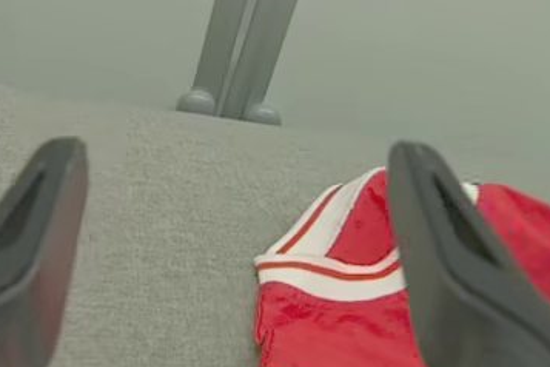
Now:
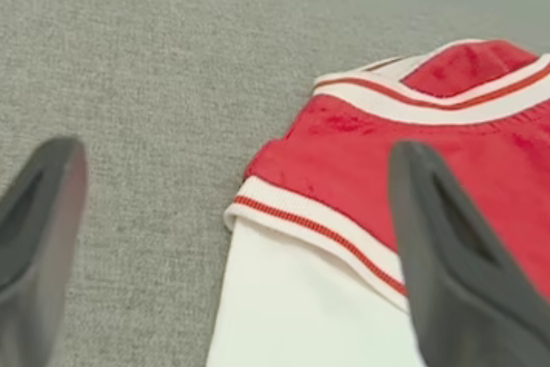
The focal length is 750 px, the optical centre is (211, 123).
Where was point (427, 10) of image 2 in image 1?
[305, 146]
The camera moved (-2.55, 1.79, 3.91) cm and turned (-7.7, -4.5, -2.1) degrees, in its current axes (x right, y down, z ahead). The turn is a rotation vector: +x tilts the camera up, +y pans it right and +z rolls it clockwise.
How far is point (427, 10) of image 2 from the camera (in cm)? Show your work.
Match in image 1: (305, 146)
Lens distortion: small
Without the rotation = (305, 146) rotated by (7.7, 4.5, 2.1) degrees = (367, 49)
Disparity in x = 367 - 427 = -60 px
Pixels from centre = 367 - 211 = 156 px
Depth = (focal length × move right - pixels from centre × move ahead) / disparity = (750 × (-2.55) - 156 × 3.91) / (-60) = (-1912.5 - 609.96) / (-60) = -2522.46 / (-60) = 42.0 cm
